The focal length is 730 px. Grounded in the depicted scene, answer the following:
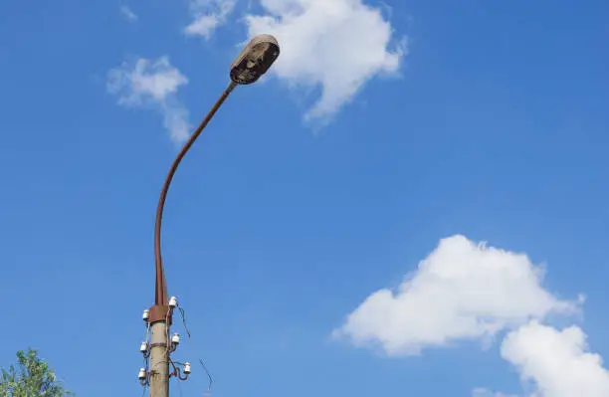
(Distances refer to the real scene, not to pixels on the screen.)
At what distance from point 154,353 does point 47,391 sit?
2965 centimetres

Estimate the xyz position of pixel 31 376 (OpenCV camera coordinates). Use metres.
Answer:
(-12.44, 8.11, 33.22)

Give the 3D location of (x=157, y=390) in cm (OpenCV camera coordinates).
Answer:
(-125, 163, 620)

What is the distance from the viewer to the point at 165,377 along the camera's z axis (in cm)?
627

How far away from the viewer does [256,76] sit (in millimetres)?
7043

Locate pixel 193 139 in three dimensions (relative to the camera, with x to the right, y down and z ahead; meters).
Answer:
(-1.13, -0.60, 7.43)

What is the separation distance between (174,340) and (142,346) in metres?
0.32

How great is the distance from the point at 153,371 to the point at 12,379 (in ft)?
96.5

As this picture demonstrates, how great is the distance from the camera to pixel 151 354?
638 cm

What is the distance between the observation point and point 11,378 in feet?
106

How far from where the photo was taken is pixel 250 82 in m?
7.08

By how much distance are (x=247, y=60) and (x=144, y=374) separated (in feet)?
9.91

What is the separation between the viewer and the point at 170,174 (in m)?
7.50

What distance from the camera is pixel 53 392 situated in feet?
109

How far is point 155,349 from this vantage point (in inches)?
252

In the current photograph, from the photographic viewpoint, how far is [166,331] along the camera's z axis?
21.3ft
